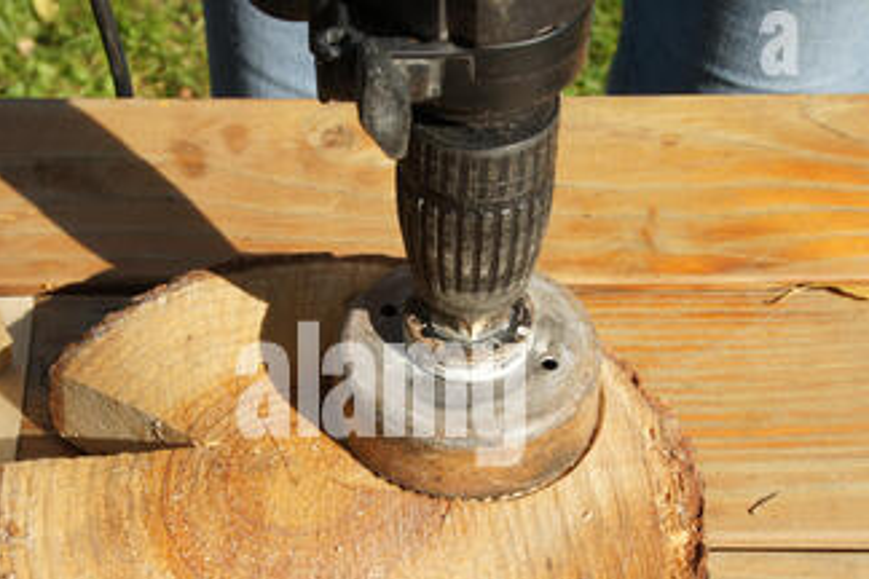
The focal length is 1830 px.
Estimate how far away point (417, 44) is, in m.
0.448
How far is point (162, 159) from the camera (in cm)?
67.8
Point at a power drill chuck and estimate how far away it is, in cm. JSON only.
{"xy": [476, 218], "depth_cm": 48.4}
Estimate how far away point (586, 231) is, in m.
0.668
